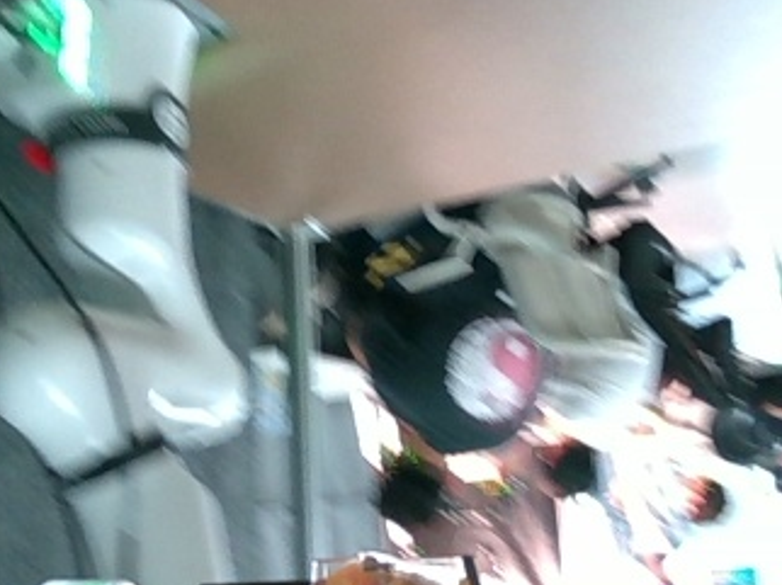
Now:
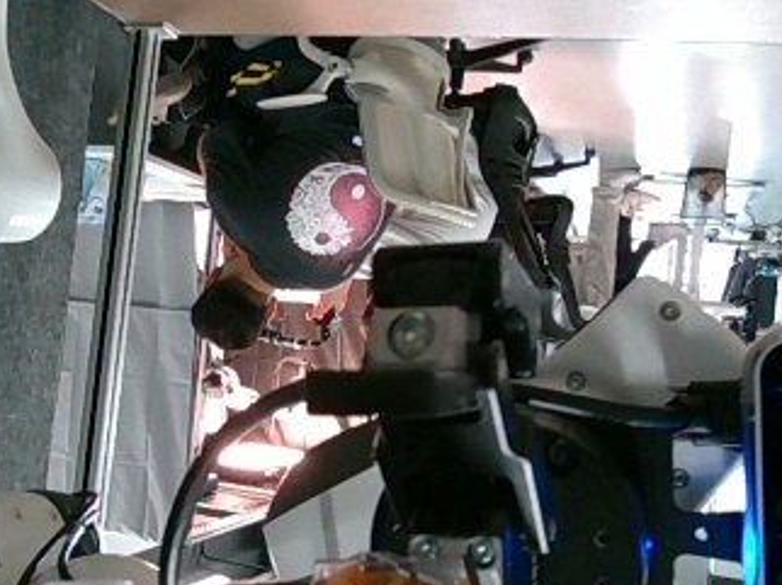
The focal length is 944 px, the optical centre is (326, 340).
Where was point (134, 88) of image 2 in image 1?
[292, 286]
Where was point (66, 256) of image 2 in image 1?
[254, 461]
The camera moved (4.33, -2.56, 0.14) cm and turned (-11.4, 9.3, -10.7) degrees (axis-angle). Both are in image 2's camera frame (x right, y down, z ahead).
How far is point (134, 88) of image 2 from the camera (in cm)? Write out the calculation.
Match in image 1: (292, 286)
Lens distortion: small
Without the rotation = (292, 286) rotated by (11.4, -9.3, 10.7) degrees = (162, 70)
Disparity in x = 162 - 134 = 28 px
Pixels from centre = 162 - 326 = -164 px
Depth = (focal length * move right - pixels from centre * move ahead) / disparity = (944 * 4.33 - (-164) * 0.14) / 28 = (4087.52 - (-22.96)) / 28 = 4110.48 / 28 = 146.8 cm
